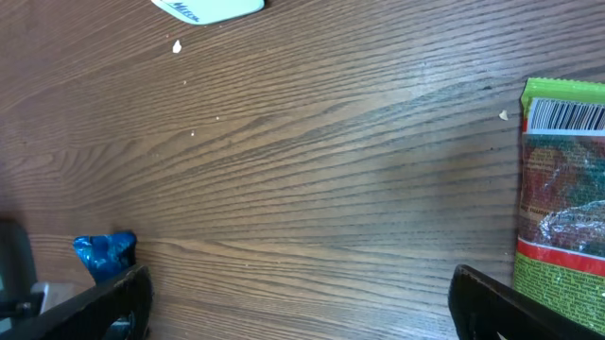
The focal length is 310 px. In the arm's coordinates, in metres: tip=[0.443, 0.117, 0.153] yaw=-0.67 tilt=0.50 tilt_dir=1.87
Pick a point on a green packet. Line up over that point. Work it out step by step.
Green packet: at (560, 259)
Spot straight below the gripper: (385, 185)
Offset right in the picture ≈ 0.106 m
Offset up in the picture ≈ -0.031 m
Picture right, in the arm's axes = (cos(yaw), sin(yaw)) = (cos(-0.67), sin(-0.67)) = (0.784, -0.621)
Picture up, in the arm's axes = (-sin(yaw), cos(yaw)) = (0.621, 0.784)
Move = offset right × picture right + offset up × picture up = 0.106 × (0.784, -0.621) + (-0.031) × (0.621, 0.784) = (0.064, -0.090) m
Goal = tip + move = (0.443, 0.117) + (0.064, -0.090) = (0.507, 0.027) m
Length of the move = √(0.064² + (-0.090)²) = 0.110 m
Lined up already (within 0.02 m)? 0.110 ≥ 0.02, so no
